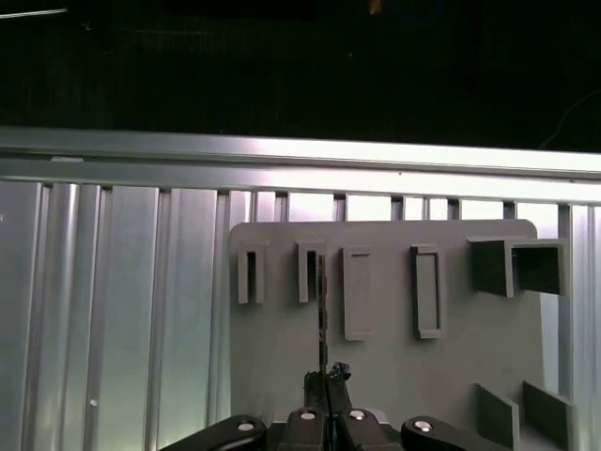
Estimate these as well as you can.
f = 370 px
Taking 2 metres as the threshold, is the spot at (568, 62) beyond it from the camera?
no
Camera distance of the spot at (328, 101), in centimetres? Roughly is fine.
105 centimetres
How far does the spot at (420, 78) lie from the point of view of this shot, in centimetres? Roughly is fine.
106 centimetres
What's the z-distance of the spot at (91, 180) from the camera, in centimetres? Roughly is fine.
25 centimetres
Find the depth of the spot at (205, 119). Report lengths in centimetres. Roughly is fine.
103 centimetres
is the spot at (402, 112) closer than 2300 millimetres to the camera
yes
